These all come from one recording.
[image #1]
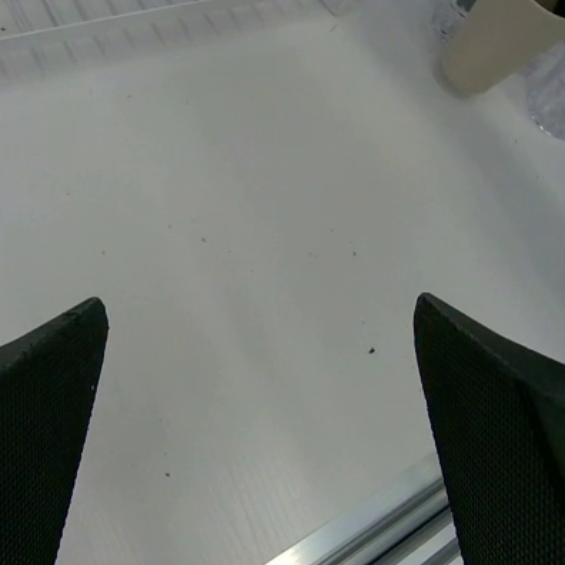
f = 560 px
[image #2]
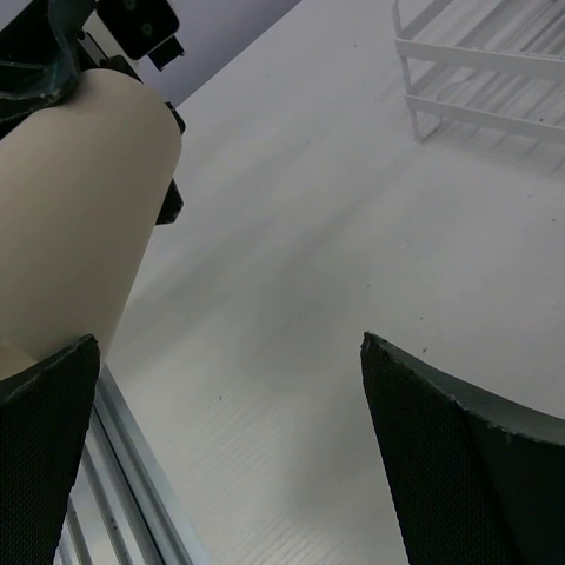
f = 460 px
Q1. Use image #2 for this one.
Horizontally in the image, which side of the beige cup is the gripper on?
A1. right

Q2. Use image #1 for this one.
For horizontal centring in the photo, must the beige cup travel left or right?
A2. left

